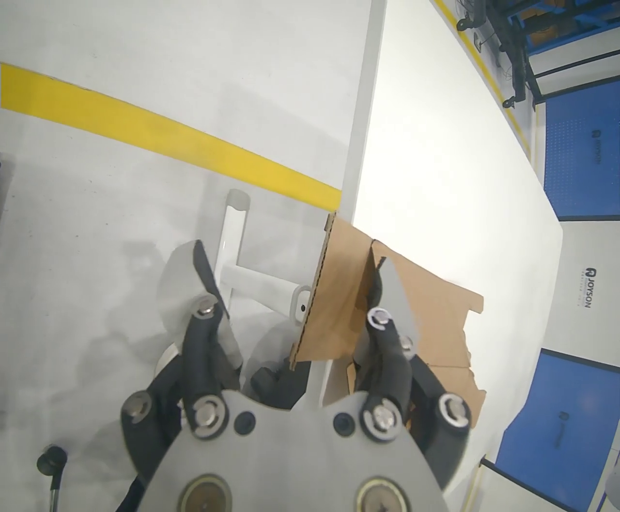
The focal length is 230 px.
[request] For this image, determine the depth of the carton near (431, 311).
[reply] 18.5 centimetres
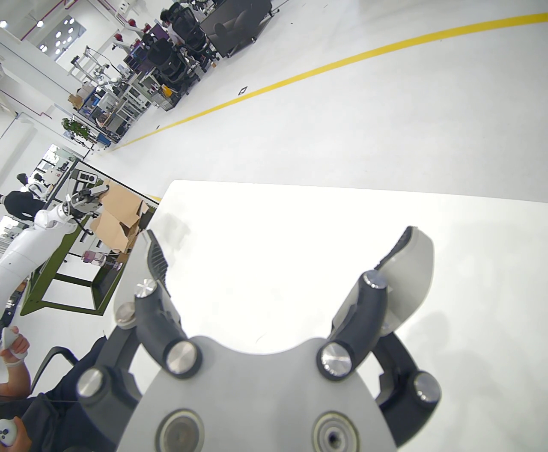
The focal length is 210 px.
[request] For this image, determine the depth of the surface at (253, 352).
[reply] 33.6 centimetres
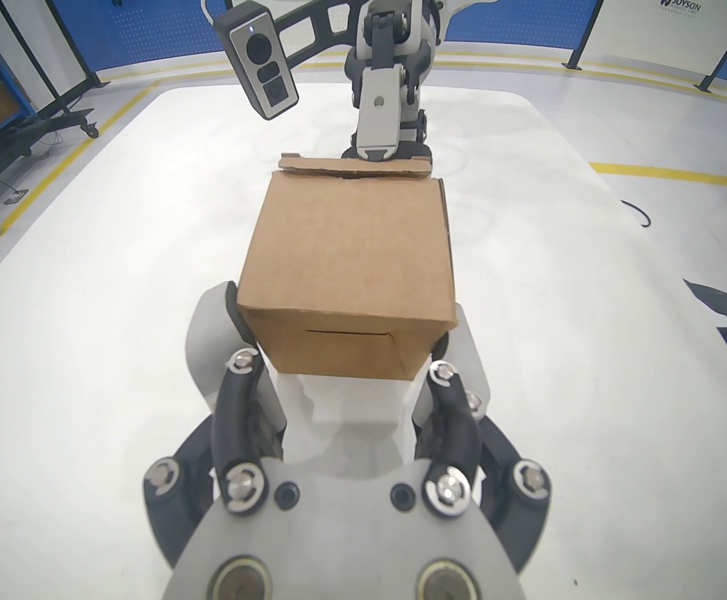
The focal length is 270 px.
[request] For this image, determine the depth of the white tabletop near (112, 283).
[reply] 20.2 centimetres
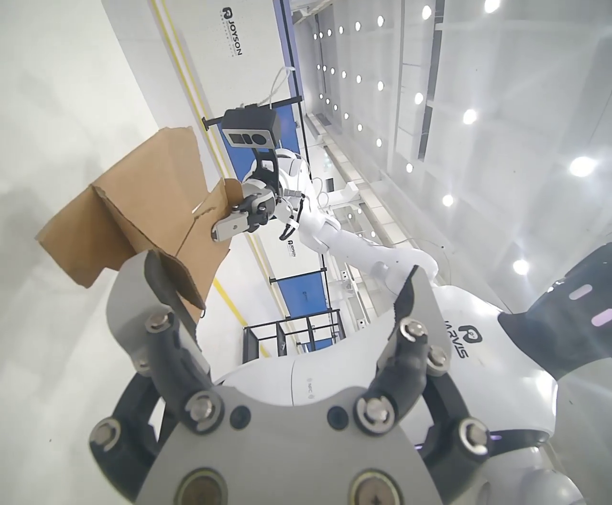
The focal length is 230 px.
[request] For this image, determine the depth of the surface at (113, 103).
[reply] 38.0 centimetres
